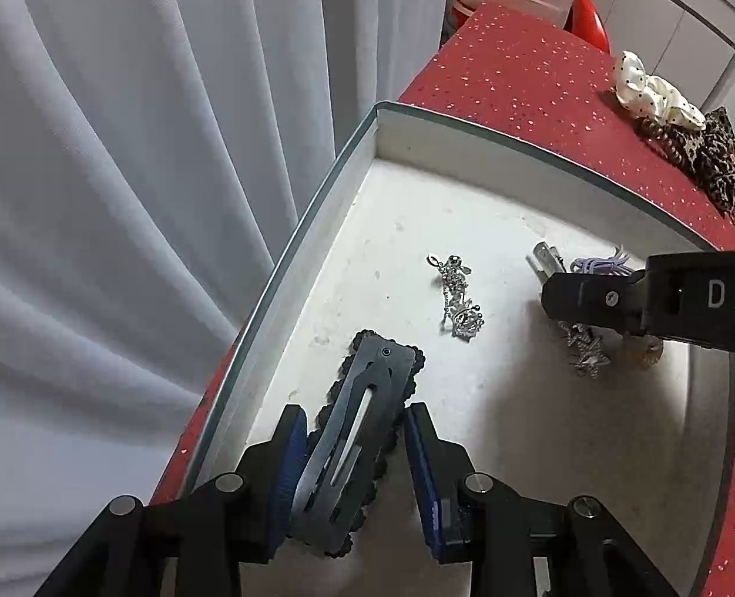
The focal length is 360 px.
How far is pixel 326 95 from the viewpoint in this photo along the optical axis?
1.361 ft

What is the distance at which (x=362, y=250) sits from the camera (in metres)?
0.16

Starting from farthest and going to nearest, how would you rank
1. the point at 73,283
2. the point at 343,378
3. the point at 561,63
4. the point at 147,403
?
1. the point at 147,403
2. the point at 561,63
3. the point at 73,283
4. the point at 343,378

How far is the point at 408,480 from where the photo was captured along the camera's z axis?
11.5 cm

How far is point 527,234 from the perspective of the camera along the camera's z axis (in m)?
0.16

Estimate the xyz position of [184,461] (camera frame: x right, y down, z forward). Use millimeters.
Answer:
(-71, 63, 118)

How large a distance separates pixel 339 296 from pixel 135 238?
7.56 inches

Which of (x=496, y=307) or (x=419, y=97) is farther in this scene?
(x=419, y=97)

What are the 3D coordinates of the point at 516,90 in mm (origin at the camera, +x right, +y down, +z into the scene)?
(110, -156, 222)

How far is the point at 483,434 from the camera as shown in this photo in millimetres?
123

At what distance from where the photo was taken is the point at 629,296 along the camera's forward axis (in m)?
0.10

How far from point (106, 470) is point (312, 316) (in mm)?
416

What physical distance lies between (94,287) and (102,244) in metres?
0.06

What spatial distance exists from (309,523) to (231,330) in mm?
376

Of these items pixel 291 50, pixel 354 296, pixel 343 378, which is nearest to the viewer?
pixel 343 378

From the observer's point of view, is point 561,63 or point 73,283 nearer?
point 73,283

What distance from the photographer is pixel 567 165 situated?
0.14 m

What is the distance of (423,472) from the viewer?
0.278 ft

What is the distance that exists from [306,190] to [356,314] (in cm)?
39.6

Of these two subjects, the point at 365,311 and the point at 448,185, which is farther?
the point at 448,185

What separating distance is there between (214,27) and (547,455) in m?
0.35

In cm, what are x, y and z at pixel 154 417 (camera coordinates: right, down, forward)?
(-28.9, 15.8, 41.3)

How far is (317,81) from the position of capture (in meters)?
0.38
